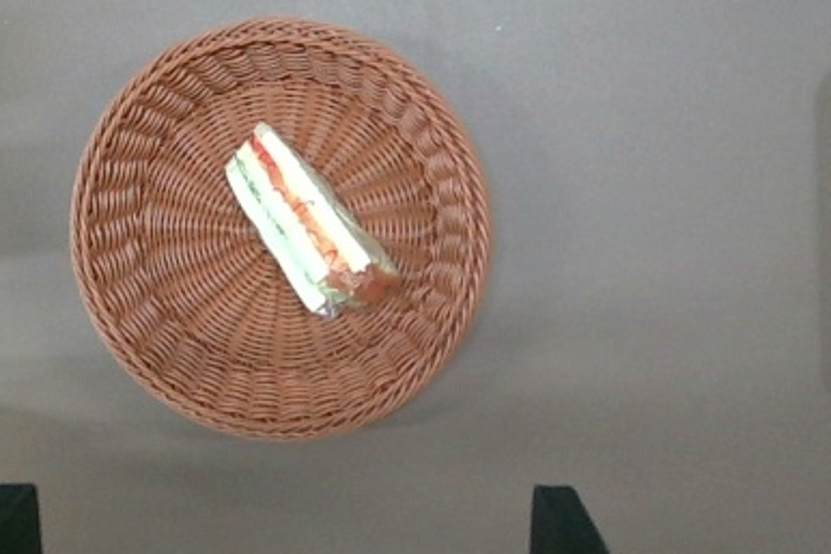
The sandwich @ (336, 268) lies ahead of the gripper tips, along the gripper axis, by 35.6 centimetres.
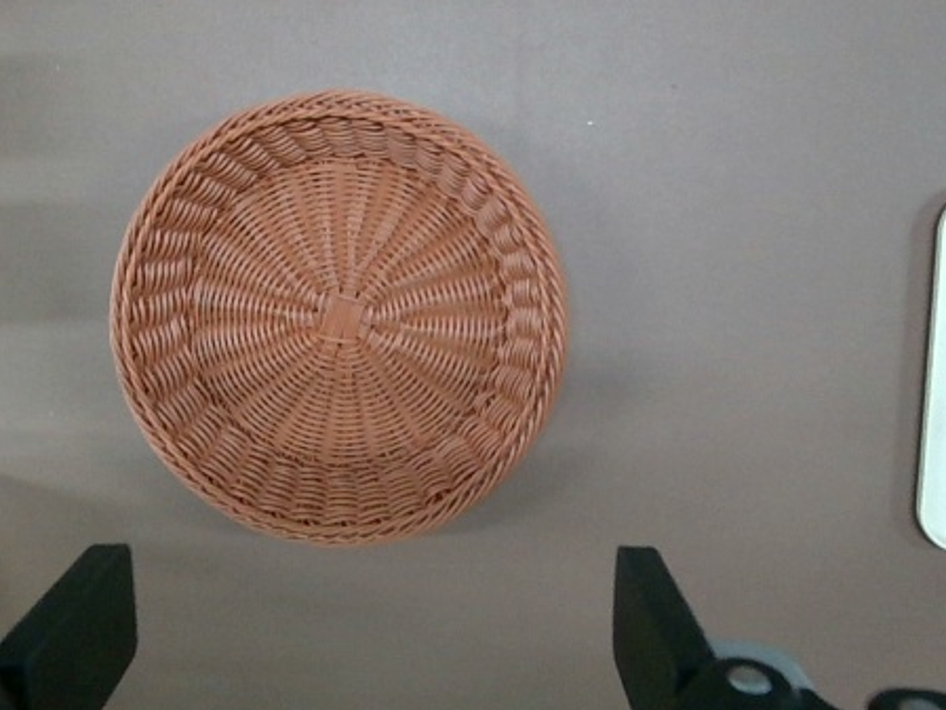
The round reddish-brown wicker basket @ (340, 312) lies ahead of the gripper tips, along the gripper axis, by 40.3 centimetres.
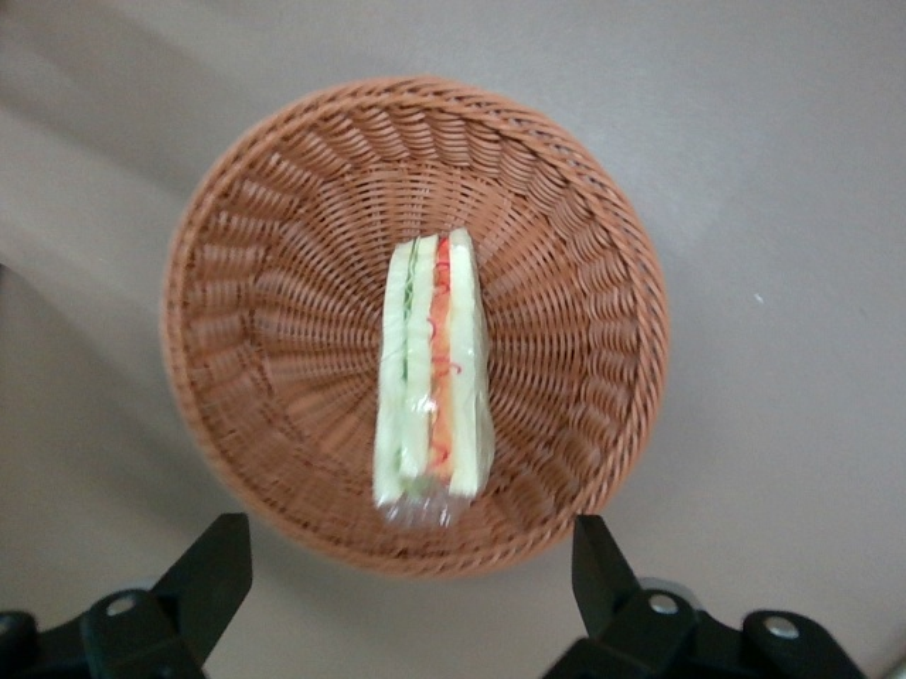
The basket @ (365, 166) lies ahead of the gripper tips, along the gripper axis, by 19.1 centimetres.
